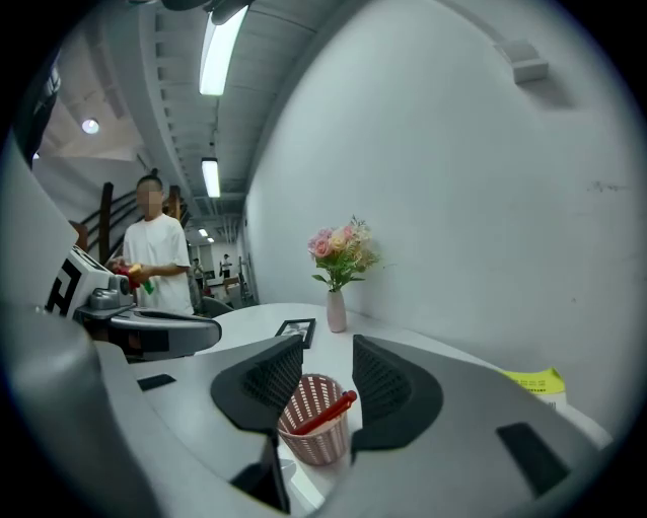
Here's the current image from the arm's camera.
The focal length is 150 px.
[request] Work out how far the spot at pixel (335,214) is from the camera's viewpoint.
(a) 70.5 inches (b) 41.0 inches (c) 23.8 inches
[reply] c
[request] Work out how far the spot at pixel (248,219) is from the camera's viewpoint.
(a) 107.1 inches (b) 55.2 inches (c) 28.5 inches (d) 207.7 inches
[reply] a
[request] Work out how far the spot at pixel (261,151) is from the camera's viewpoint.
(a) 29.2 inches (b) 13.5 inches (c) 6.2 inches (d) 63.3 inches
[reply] d
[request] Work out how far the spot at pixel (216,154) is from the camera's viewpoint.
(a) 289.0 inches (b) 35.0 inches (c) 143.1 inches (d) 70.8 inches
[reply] d
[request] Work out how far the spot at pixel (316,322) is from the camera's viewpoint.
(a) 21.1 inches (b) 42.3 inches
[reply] a
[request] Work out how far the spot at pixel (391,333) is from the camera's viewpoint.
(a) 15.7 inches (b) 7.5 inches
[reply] a
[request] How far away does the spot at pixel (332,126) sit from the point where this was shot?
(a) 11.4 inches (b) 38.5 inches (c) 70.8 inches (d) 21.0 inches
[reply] d
